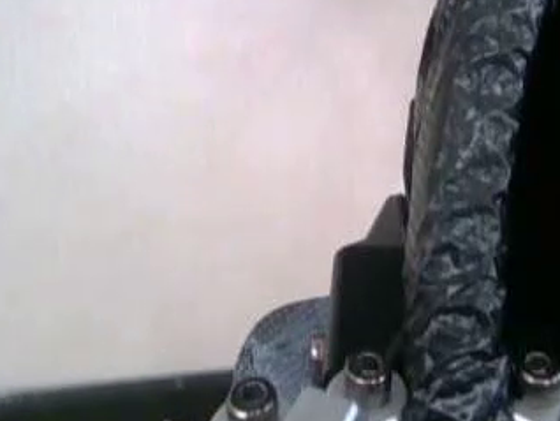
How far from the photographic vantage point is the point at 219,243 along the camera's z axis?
436 millimetres

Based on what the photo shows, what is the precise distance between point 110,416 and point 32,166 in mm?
181

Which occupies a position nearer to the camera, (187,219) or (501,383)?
(501,383)

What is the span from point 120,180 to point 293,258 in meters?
0.141

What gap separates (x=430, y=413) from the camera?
0.287ft

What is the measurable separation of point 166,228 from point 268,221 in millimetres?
74

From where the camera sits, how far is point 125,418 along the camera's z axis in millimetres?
486

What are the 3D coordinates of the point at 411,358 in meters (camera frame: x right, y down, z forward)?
(0.022, 0.019, 0.093)

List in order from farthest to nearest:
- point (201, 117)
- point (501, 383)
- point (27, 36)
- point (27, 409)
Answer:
point (27, 409), point (201, 117), point (27, 36), point (501, 383)

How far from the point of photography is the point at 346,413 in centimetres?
8.3

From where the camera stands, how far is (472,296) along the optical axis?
3.52 inches

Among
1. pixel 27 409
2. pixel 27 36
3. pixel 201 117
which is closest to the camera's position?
pixel 27 36

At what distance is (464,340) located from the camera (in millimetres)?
88

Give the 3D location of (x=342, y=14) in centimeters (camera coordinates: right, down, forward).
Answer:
(4.2, -9.6, 37.8)

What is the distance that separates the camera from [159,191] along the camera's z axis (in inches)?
15.83

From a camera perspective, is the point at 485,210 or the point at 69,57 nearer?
the point at 485,210

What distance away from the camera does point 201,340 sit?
47.6 cm

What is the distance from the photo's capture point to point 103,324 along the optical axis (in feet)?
1.445

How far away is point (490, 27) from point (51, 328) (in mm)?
395

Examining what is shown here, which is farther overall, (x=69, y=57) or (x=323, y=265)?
(x=323, y=265)

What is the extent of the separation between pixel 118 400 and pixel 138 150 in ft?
0.570

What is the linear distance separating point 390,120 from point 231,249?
0.140 meters

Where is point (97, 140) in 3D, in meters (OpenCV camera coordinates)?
(-0.110, -0.032, 0.374)
